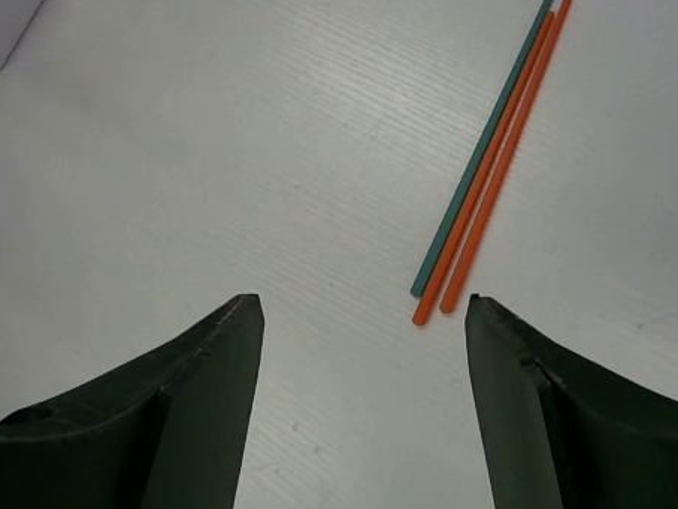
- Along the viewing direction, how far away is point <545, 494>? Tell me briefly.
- Point <545, 494> sits about 0.083 m away.
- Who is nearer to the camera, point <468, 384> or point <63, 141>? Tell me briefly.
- Looks like point <468, 384>.
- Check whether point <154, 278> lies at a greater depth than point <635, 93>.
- yep
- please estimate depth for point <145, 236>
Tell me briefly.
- Maybe 0.375 m.
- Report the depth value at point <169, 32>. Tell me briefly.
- Point <169, 32> sits about 0.385 m away.
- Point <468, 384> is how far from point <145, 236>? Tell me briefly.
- Estimated: 0.216 m.
